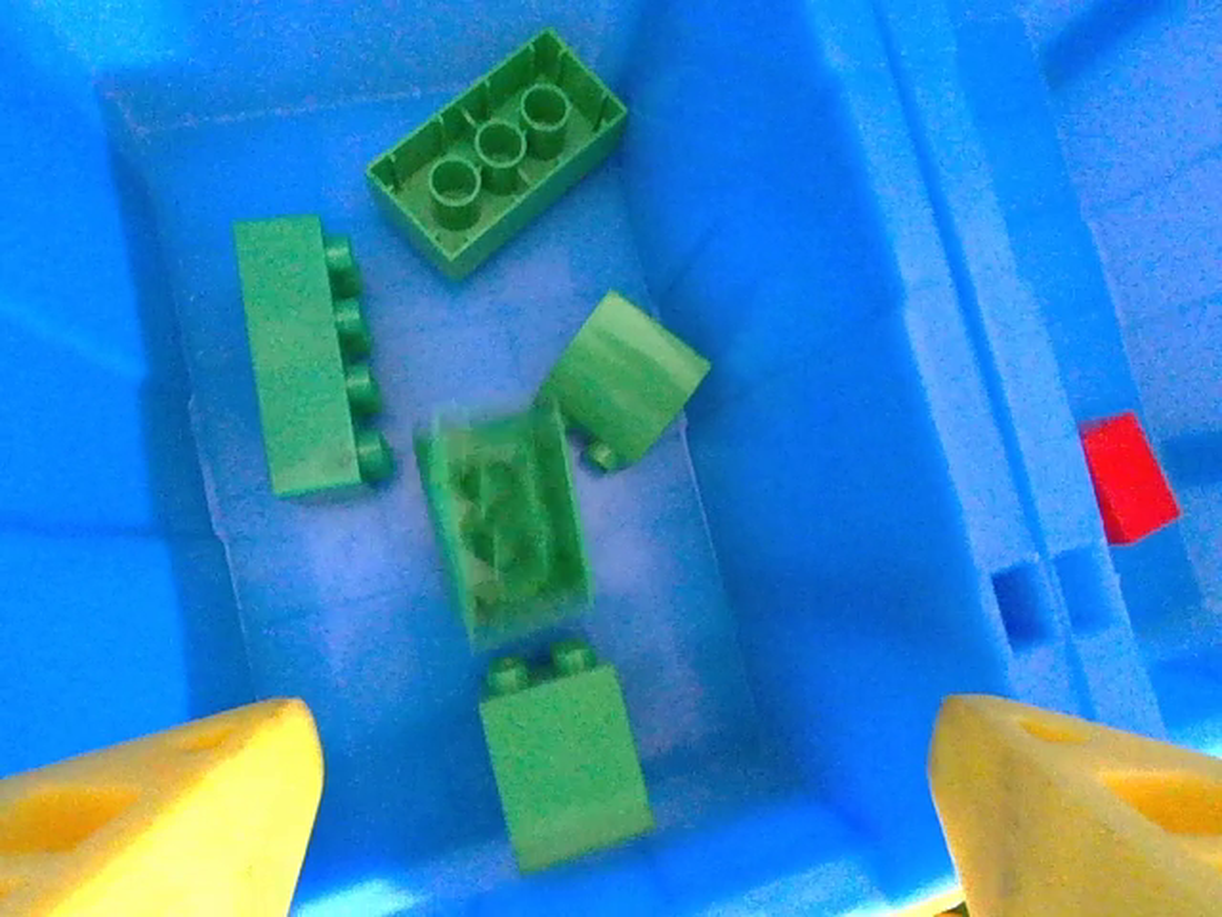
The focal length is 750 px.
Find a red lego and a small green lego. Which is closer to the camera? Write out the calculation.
Red lego: at (1135, 495), depth ≈ 20.9 cm
Small green lego: at (558, 734), depth ≈ 16.6 cm
Compare the depths: 16.6 < 20.9
Closer: small green lego
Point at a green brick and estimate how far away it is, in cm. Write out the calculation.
Location: (516, 142)
Opposite edges: (405, 230), (593, 73)
Span in the image = √((593 − 405)² + (230 − 73)²) = 245 px
True span ≈ 6.4 cm
Depth = focal length × true span ÷ span in the image = 750 × 6.4 ÷ 245 = 19.6 cm
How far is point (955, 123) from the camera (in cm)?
11.3
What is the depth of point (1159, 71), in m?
0.217
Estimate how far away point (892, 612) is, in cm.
13.3
